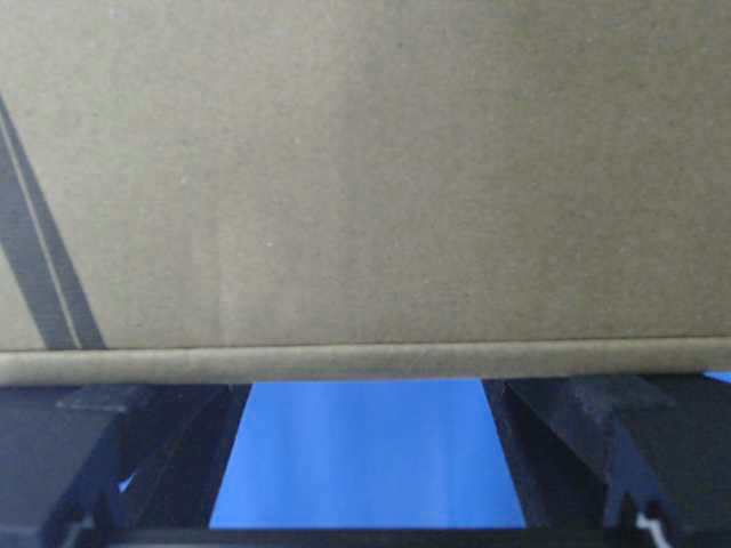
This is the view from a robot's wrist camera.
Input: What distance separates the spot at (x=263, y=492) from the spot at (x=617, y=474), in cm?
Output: 37.5 cm
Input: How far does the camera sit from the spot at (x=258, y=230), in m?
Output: 0.091 m
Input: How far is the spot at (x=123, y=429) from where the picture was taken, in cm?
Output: 9.1 cm
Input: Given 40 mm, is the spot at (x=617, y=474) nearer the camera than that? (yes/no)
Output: No
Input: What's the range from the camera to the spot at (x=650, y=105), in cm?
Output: 8.6 cm
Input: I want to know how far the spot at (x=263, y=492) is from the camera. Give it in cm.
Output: 43.8 cm
